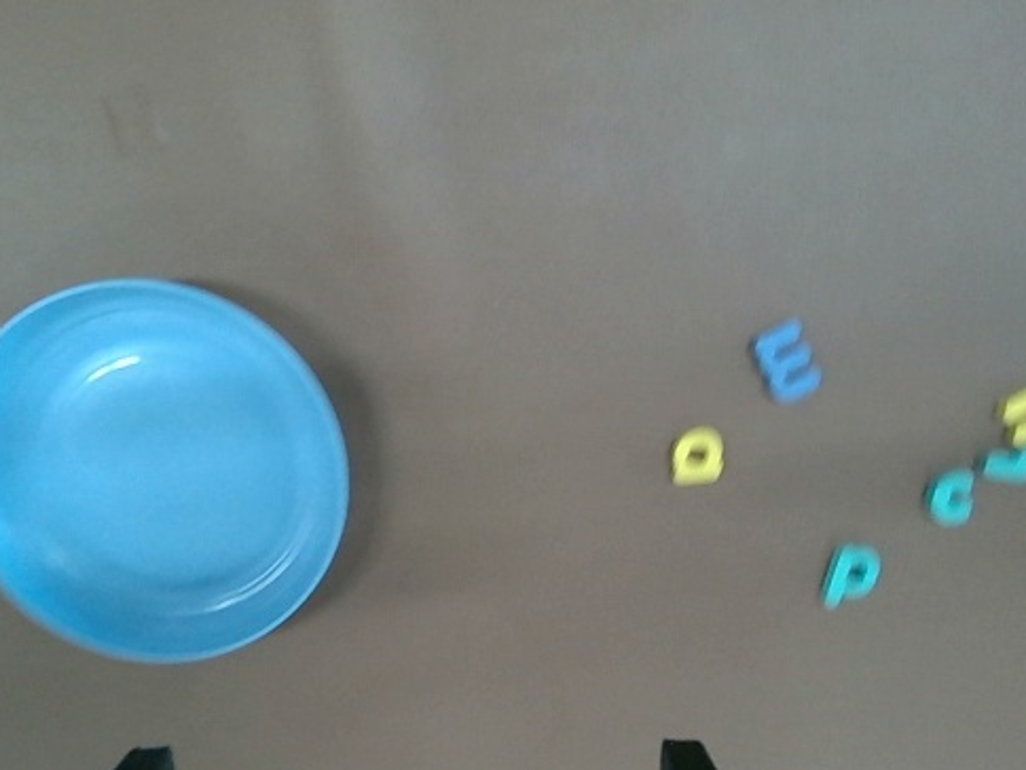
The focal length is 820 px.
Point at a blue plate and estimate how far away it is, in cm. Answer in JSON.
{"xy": [151, 470], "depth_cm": 42.7}
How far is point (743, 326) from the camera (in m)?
0.416
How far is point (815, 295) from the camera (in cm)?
41.2
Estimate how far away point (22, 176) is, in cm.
39.4
